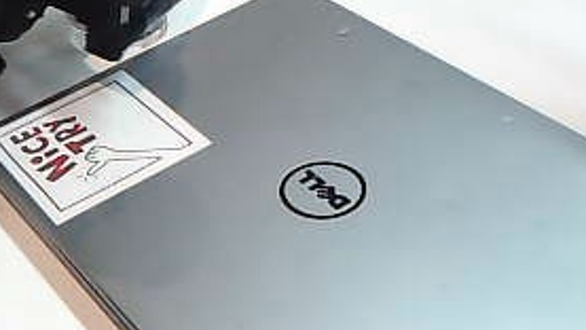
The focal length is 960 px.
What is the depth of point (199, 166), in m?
0.48
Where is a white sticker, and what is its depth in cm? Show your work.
Location: (77, 151)
Edges: (19, 181), (165, 105)
Span in pixels = sqrt((165 - 19)^2 + (181 - 105)^2) = 165 px
True span ≈ 9.0 cm
Distance from the camera = focal length * true span / span in pixels = 960 * 9.0 / 165 = 52.4 cm
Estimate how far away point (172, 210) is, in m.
0.46
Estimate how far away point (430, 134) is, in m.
0.48
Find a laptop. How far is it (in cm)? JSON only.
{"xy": [400, 284], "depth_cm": 40.7}
